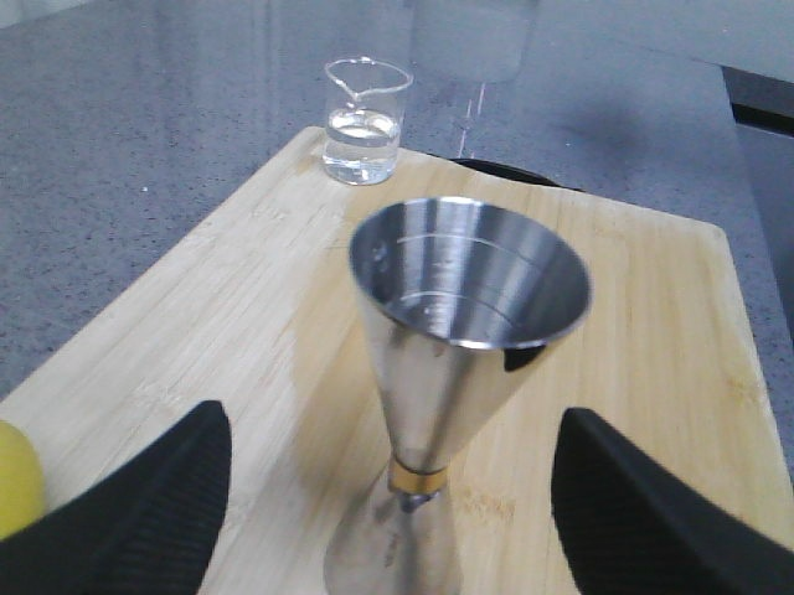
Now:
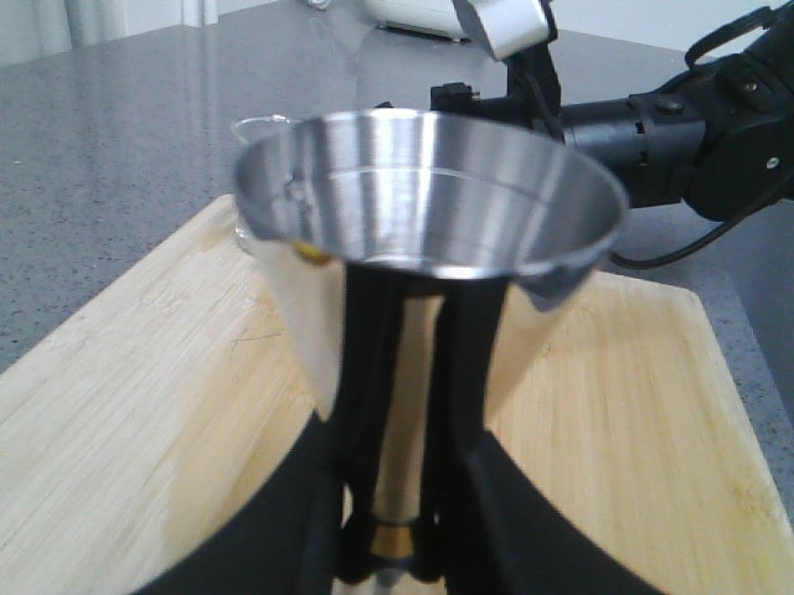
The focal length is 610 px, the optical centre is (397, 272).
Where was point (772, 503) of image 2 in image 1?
[759, 393]
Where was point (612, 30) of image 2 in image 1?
out of view
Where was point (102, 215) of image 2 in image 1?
[205, 141]
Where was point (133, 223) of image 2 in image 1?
[231, 149]
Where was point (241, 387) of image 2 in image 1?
[337, 283]
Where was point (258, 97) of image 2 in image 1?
[327, 34]
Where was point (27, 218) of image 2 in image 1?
[145, 142]
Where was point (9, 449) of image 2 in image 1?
[173, 315]
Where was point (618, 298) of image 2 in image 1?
[651, 229]
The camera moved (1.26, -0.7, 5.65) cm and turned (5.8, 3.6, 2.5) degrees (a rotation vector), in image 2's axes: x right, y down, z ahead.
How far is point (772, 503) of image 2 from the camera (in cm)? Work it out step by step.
Match in image 1: (759, 393)
Lens distortion: small
With the camera's turn undone = (759, 393) rotated by (-5.8, -3.6, -2.5) degrees = (723, 438)
Parallax in y = 438 - 503 = -65 px
Pixels from centre = 438 - 272 = 166 px
Depth = (focal length * move down - pixels from centre * move ahead) / parallax = (610 * (-0.7) - 166 * 5.65) / (-65) = (-427 - 937.9) / (-65) = -1364.9 / (-65) = 21.0 cm
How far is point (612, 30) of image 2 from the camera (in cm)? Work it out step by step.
Match in image 1: out of view, so can't triangulate
Depth ~ 120.8 cm
